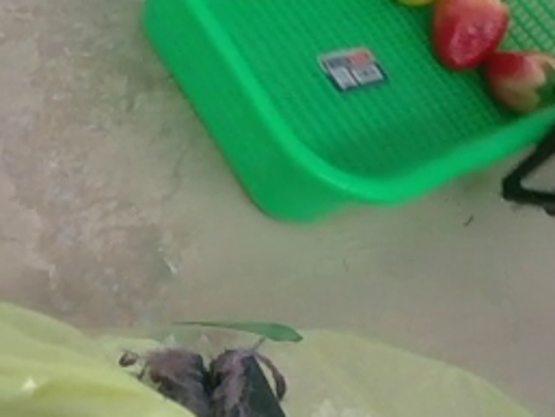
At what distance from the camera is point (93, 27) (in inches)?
22.01

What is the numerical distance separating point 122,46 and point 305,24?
0.158 meters

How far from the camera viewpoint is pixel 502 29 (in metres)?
0.681

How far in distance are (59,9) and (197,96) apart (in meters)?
0.116

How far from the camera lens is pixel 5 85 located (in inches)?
19.82

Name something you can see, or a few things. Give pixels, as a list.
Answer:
- plastic bag [3,400]

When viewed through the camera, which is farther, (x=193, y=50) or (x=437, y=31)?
(x=437, y=31)

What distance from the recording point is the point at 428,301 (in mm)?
565

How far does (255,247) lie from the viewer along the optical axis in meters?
0.525

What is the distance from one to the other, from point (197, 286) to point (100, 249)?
0.060m

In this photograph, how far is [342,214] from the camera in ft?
1.865

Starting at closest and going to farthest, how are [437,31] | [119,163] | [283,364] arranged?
[283,364], [119,163], [437,31]

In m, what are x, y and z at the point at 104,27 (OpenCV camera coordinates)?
(-0.119, -0.125, 0.563)

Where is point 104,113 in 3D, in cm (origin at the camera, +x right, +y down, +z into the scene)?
(-11.0, -6.0, 52.6)

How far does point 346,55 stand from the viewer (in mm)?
652

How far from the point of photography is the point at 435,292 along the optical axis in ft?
1.872

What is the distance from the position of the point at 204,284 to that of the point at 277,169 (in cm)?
7.9

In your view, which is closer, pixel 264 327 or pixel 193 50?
pixel 264 327
